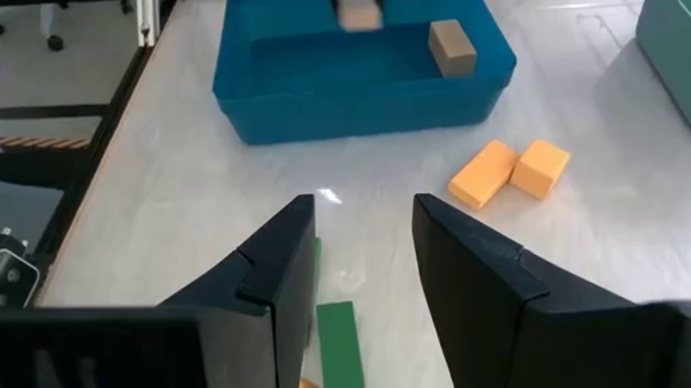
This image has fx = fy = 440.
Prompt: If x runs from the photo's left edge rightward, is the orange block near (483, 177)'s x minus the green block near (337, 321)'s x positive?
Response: yes

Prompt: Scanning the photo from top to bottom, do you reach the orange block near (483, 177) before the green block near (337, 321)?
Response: yes

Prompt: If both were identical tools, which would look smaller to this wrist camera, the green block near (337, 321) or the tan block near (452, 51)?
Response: the tan block

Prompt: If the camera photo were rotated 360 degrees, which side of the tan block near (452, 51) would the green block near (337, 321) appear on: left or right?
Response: left

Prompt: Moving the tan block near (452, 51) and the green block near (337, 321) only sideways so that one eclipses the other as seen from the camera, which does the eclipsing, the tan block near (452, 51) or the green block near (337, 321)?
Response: the green block

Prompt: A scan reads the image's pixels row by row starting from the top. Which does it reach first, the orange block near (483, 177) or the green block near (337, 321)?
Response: the orange block

